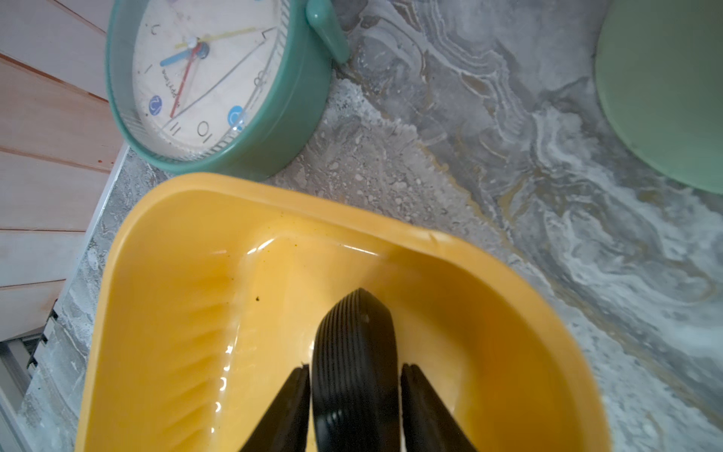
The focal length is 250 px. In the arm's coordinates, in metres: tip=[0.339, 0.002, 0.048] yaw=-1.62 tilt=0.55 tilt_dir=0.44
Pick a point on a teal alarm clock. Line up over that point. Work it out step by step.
Teal alarm clock: pixel (219, 69)
Where the gripper would land: (355, 374)
Gap right in the image ≈ -0.072 m
Gap up in the image ≈ 0.126 m
Image right, in the arm's axes = (cos(yaw), sin(yaw)) = (cos(-1.62), sin(-1.62)) = (-0.049, -0.999)
Image up, in the arm's axes = (-sin(yaw), cos(yaw)) = (0.999, -0.049)
Move = gap right · image right + gap up · image up = -0.072 · (-0.049, -0.999) + 0.126 · (0.999, -0.049) = (0.129, 0.066) m
Goal = tip + move = (0.339, 0.002) + (0.129, 0.066) = (0.468, 0.068) m
Length of the move = √(0.129² + 0.066²) = 0.145 m
Lined up to begin with (within 0.02 m)? 0.145 ≥ 0.02, so no
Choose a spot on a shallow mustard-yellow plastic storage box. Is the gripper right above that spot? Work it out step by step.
Shallow mustard-yellow plastic storage box: pixel (234, 258)
Where the gripper would land: (355, 374)
Gap right in the image ≈ -0.083 m
Gap up in the image ≈ 0.036 m
Image right, in the arm's axes = (cos(yaw), sin(yaw)) = (cos(-1.62), sin(-1.62)) = (-0.049, -0.999)
Image up, in the arm's axes = (-sin(yaw), cos(yaw)) = (0.999, -0.049)
Move = gap right · image right + gap up · image up = -0.083 · (-0.049, -0.999) + 0.036 · (0.999, -0.049) = (0.040, 0.081) m
Goal = tip + move = (0.339, 0.002) + (0.040, 0.081) = (0.379, 0.083) m
Length of the move = √(0.040² + 0.081²) = 0.090 m
Lined up (within 0.02 m)? 0.090 ≥ 0.02, so no
